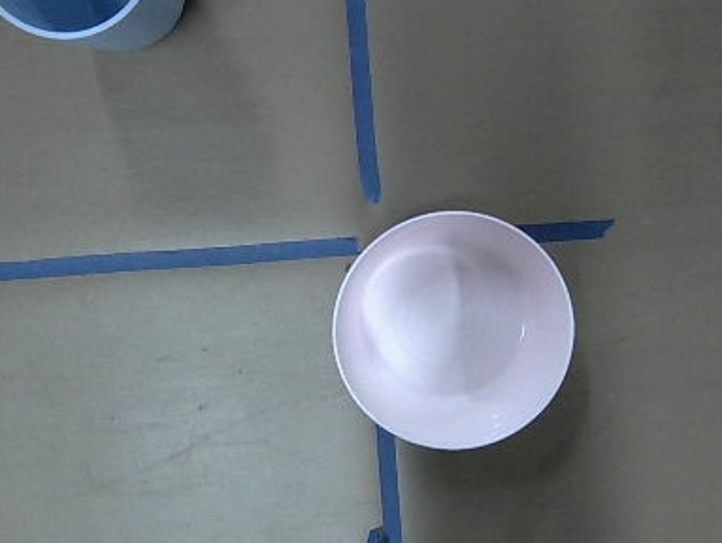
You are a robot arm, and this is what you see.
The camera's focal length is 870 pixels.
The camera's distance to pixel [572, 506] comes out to 19 in.
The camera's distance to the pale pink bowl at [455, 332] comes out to 19 in.
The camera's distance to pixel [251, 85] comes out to 18 in.
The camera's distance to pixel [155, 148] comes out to 19 in.
